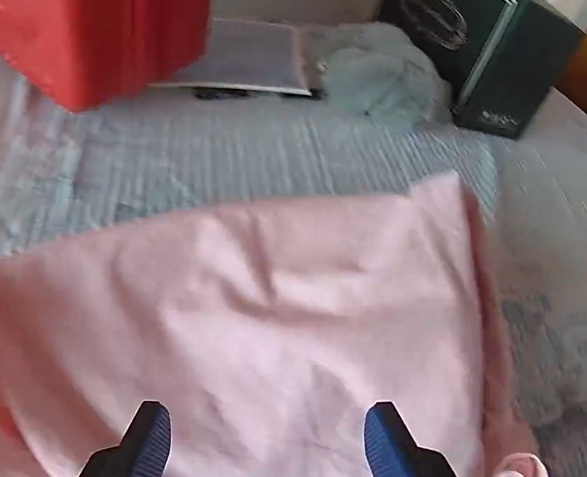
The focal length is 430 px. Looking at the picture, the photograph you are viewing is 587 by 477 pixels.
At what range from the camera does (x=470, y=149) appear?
45.3 centimetres

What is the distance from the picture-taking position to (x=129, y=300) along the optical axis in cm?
19.4

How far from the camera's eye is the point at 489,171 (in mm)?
433

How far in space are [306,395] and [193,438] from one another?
0.180ft

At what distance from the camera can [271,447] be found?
177mm

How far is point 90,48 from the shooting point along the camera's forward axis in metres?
0.270

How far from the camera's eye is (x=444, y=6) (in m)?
0.462

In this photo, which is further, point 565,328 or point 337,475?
point 565,328

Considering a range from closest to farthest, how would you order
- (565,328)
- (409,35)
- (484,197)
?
(565,328)
(484,197)
(409,35)

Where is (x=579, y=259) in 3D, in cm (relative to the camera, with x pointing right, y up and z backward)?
(30.2, -1.1, -38.8)

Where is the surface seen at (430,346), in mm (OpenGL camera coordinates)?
(63, -47, -187)

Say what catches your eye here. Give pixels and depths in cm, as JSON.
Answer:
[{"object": "grey plush toy", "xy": [374, 74], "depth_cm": 40.2}, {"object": "pink garment", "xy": [240, 356], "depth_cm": 18.9}, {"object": "open booklet", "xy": [247, 58], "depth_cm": 44.0}, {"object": "dark green box", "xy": [471, 34], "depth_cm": 42.9}]

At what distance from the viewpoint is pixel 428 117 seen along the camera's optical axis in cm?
42.1

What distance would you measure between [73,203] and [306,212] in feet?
0.566

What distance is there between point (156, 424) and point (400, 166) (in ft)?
1.122

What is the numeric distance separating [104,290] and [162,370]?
0.155ft

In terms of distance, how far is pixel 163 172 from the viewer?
0.317 m

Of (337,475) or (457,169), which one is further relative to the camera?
(457,169)
